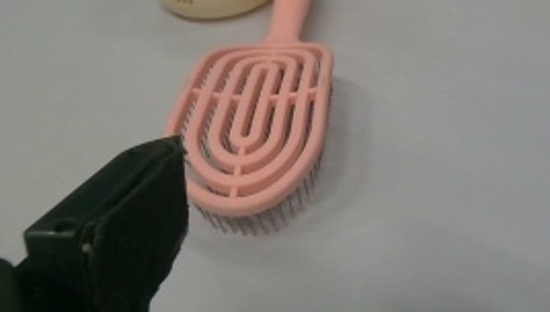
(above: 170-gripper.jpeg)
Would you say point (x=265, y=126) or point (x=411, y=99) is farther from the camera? point (x=411, y=99)
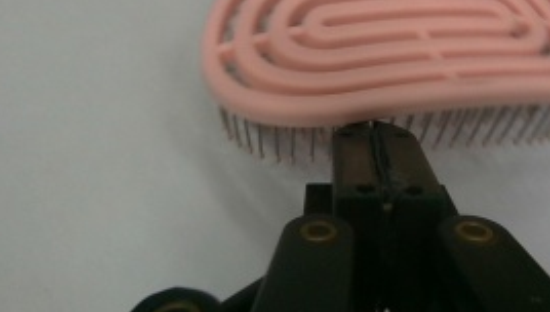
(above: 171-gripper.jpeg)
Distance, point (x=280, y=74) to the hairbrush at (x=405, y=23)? 0.03 m
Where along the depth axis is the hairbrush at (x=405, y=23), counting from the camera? 0.10 m
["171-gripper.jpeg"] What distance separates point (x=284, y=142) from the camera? 0.12 m
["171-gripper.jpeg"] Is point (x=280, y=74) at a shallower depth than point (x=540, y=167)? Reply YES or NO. YES
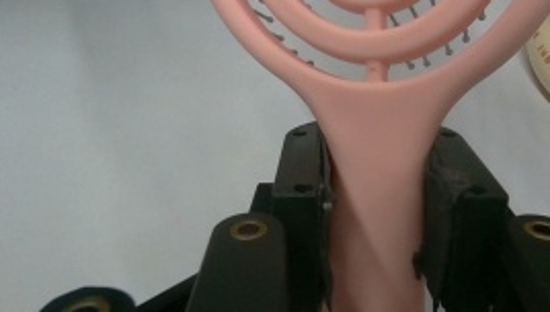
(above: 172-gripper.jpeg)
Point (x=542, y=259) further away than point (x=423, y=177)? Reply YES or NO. NO
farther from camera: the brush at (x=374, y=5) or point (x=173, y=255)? point (x=173, y=255)
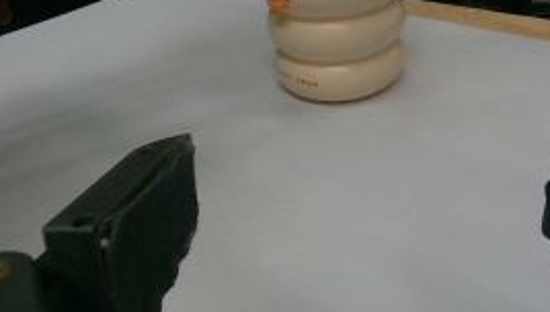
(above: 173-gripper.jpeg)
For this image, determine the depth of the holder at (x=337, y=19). 0.29 m
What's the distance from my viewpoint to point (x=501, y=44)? 0.36 m
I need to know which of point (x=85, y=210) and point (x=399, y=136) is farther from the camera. point (x=399, y=136)
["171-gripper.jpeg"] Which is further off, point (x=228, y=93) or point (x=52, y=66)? point (x=52, y=66)
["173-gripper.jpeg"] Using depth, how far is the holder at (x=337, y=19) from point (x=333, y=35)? 0.01 m
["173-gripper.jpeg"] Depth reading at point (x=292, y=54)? 0.31 m
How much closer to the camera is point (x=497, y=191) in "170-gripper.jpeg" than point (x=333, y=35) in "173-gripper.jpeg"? 0.09 m
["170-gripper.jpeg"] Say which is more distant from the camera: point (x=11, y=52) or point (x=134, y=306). point (x=11, y=52)
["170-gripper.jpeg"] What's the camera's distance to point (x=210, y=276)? 0.19 m
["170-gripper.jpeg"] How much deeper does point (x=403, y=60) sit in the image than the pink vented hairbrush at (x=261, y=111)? 0.06 m
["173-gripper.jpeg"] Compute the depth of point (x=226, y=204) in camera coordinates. 0.26 m
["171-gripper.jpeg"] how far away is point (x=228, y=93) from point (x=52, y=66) 0.08 m
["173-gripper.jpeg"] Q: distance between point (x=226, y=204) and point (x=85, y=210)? 0.19 m
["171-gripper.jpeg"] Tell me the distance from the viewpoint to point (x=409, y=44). 0.09 m
